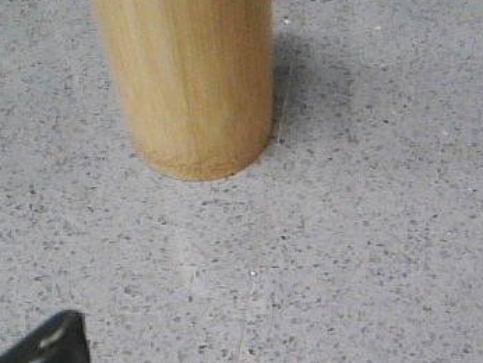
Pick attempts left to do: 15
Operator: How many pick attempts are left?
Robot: There are 15 pick attempts left.
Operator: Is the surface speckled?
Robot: Yes, it's speckled
Operator: How far ahead along the tool axis is the bamboo cylinder seen at column 179, row 21 from the TCP? Use inches. Leave out the unit.
Robot: 6.9
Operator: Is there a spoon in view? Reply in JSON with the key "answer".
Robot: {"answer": "no"}
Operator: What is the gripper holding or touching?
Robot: Nothing that can be seen
Operator: Tell me how to nudge the arm so it's aiming right at the bamboo cylinder seen at column 179, row 21. Use inches. Leave out the unit. Positive means right and up.
Robot: -2.3, 1.1
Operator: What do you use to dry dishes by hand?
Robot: A tea towel
